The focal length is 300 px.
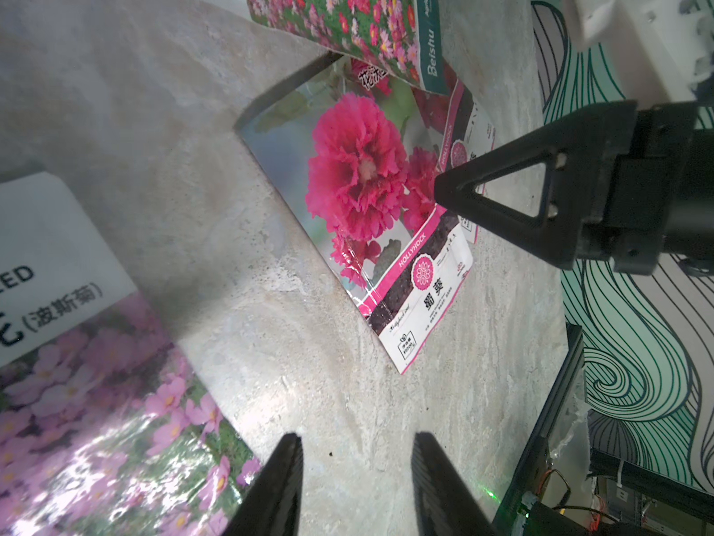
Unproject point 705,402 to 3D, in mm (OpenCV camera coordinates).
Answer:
(507, 182, 433)

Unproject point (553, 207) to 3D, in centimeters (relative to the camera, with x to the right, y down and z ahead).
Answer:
(9.8, -2.8, 15.0)

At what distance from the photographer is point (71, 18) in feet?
0.326

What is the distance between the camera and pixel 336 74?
0.164 meters

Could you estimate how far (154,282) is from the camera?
115 mm

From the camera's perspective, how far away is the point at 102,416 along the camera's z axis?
105 millimetres

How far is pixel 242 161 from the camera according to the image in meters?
0.136

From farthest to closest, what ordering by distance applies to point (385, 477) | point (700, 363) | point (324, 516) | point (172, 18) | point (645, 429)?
point (645, 429), point (700, 363), point (385, 477), point (324, 516), point (172, 18)

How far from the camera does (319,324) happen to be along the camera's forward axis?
0.166 meters

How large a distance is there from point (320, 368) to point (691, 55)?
8.81 inches

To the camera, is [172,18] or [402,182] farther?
[402,182]

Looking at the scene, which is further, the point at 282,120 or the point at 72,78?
the point at 282,120

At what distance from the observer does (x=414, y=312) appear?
216 mm

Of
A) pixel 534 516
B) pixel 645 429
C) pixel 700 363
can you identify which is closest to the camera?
pixel 534 516

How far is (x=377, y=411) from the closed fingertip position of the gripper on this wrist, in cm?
11.1

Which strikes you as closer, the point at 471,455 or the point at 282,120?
the point at 282,120

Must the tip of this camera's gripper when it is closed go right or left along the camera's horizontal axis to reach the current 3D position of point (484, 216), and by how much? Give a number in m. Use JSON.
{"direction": "right", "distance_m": 0.073}

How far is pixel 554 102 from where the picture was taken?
1.322 ft

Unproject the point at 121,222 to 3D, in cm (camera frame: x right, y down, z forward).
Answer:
(-8.5, -1.5, 10.8)

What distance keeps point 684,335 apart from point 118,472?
2.051 ft

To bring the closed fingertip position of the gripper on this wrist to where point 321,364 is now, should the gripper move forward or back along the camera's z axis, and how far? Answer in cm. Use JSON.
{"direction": "forward", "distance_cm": 7.3}

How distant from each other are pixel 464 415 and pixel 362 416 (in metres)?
0.130

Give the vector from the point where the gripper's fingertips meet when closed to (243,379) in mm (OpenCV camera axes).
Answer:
(-53, -3, 45)

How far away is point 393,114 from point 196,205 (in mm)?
133

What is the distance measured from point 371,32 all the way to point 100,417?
0.684 feet

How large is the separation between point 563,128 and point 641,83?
0.153 feet

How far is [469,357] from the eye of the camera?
0.272 meters
